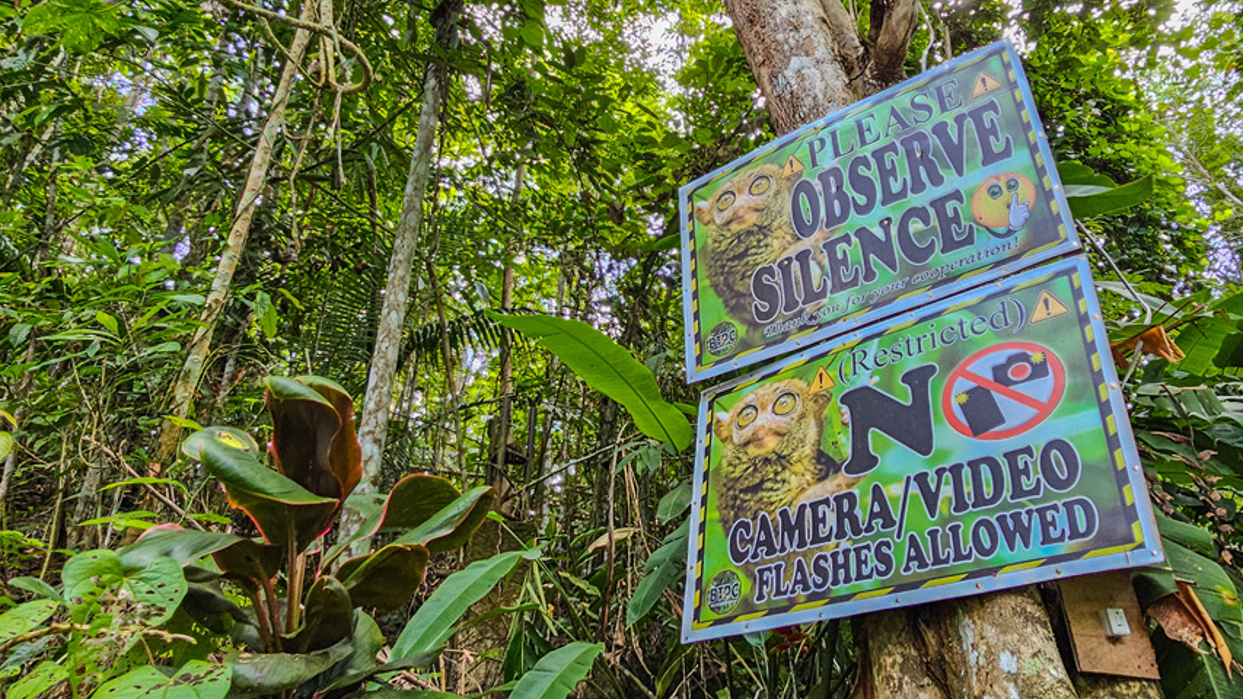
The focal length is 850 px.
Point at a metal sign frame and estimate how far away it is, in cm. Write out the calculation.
Pixel: (972, 578)
Opposite edges: (685, 587), (1119, 386)
Size in pixels = √((1119 - 685)² + (587 - 386)²) = 478 px
Actual size ≈ 59.2 cm
Distance = focal length · actual size / size in pixels = 850 · 59.2 / 478 = 105.3 cm
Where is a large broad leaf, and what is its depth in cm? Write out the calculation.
Pixel: (608, 373)
Opposite edges: (499, 315), (691, 437)
Size in pixels = √((691 - 499)² + (437 - 315)²) = 227 px
Actual size ≈ 38.7 cm
Distance = focal length · actual size / size in pixels = 850 · 38.7 / 227 = 144.9 cm
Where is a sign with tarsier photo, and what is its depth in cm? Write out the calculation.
Pixel: (920, 463)
Opposite edges: (691, 545), (1116, 392)
Size in pixels = √((1116 - 691)² + (545 - 392)²) = 452 px
Actual size ≈ 59.7 cm
Distance = focal length · actual size / size in pixels = 850 · 59.7 / 452 = 112.3 cm
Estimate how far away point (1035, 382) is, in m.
1.078
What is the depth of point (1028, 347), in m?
1.098
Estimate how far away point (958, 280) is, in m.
1.199
